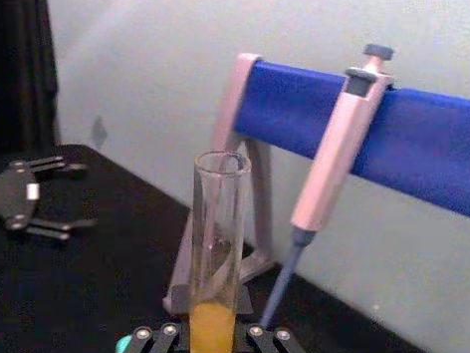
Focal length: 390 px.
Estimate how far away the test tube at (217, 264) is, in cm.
13.0
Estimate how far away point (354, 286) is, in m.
0.453
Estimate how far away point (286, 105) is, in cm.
33.5
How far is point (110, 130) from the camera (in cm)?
81.4
